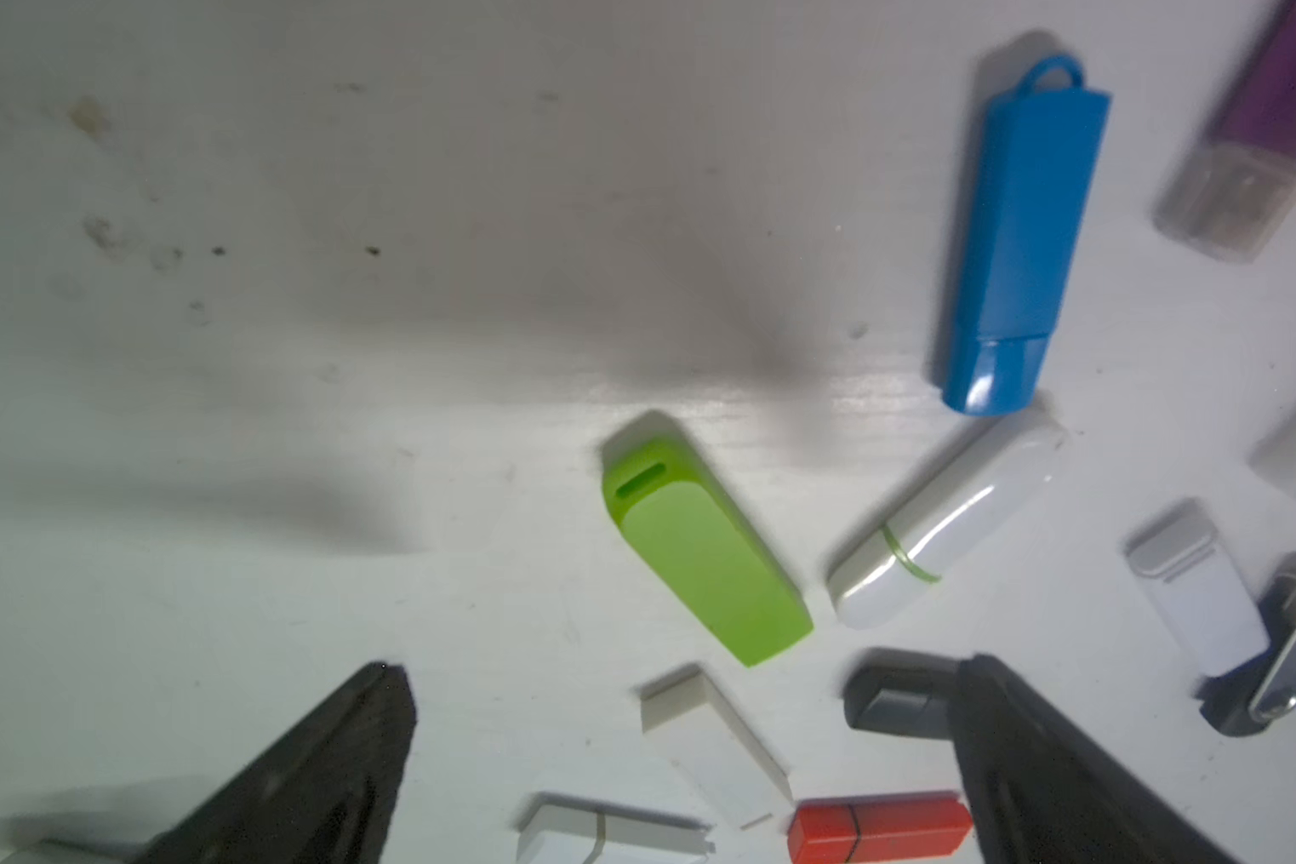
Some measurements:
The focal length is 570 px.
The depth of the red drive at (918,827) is 17 cm.
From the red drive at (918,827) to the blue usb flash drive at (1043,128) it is 19 cm.
